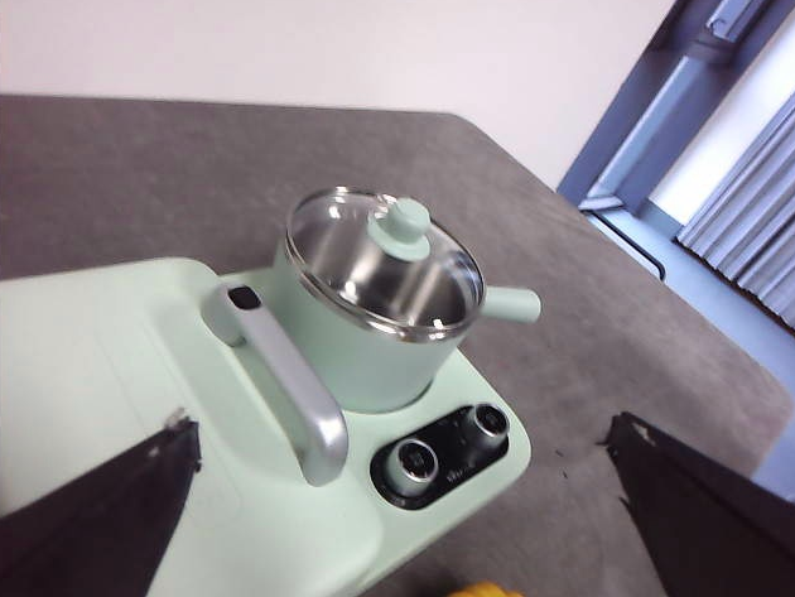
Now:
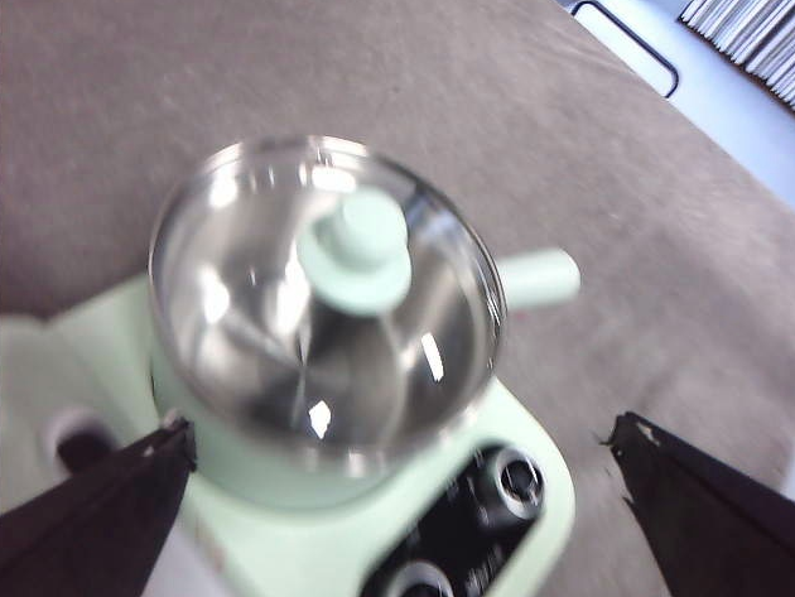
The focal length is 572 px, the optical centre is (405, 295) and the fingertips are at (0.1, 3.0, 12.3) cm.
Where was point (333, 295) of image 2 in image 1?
[386, 249]
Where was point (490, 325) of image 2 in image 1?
[474, 295]
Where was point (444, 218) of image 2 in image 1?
[452, 244]
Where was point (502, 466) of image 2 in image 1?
[479, 410]
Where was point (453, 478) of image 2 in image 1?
[444, 416]
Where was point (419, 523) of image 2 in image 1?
[418, 430]
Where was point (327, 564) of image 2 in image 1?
[356, 434]
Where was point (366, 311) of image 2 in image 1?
[404, 258]
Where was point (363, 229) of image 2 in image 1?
[407, 212]
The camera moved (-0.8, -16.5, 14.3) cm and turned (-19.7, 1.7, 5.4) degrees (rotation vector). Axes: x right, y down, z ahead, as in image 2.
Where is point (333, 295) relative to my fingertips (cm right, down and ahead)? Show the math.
In image 1: (386, 249)
Lens distortion: small
Without the rotation = (386, 249) rotated by (19.7, -1.7, -5.4) degrees = (352, 40)
Disparity in y = 40 − 295 = -255 px
Pixels from centre = 40 − 295 = -255 px
Depth = (focal length × move down − pixels from centre × move ahead) ÷ disparity = (572 × (-16.5) − (-255) × 14.3) ÷ (-255) = (-9438 − (-3646.5)) ÷ (-255) = -5791.5 ÷ (-255) = 22.7 cm
Right of the camera = (x − centre x) × depth ÷ focal length = (333 − 405) × 22.7 ÷ 572 = -2.9 cm
Down from the camera = (y − centre y) × depth ÷ focal length = (295 − 295) × 22.7 ÷ 572 = 0.0 cm
Offset = (right, down, depth) − fingertips = (-2.9, 0.0, 22.7) − (0.1, 3.0, 12.3) = (-3.0, -3.0, 10.4) cm
Between the fingers? no
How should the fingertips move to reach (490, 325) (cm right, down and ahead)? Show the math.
In image 1: (474, 295)
Lens distortion: small
Without the rotation = (474, 295) rotated by (19.7, -1.7, -5.4) degrees = (450, 85)
Disparity in y = 85 − 325 = -240 px
Pixels from centre = 85 − 295 = -210 px
Depth = (focal length × move down − pixels from centre × move ahead) ÷ disparity = (572 × (-16.5) − (-210) × 14.3) ÷ (-240) = (-9438 − (-3003)) ÷ (-240) = -6435 ÷ (-240) = 26.8 cm
Right of the camera = (x − centre x) × depth ÷ focal length = (490 − 405) × 26.8 ÷ 572 = 4.0 cm
Down from the camera = (y − centre y) × depth ÷ focal length = (325 − 295) × 26.8 ÷ 572 = 1.4 cm
Offset = (right, down, depth) − fingertips = (4.0, 1.4, 26.8) − (0.1, 3.0, 12.3) = (3.9, -1.6, 14.5) cm
Between the fingers? no
